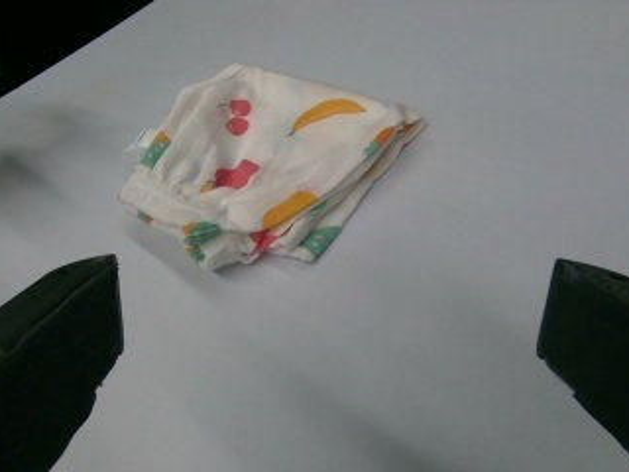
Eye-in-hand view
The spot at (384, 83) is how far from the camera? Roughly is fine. I'd estimate 30 cm.
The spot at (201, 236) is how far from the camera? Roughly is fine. I'd estimate 20 cm.
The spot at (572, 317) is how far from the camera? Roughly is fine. I'd estimate 8 cm.
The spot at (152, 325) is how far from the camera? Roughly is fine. I'd estimate 20 cm.
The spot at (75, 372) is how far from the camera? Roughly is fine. I'd estimate 7 cm.
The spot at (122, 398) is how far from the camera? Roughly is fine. I'd estimate 18 cm.
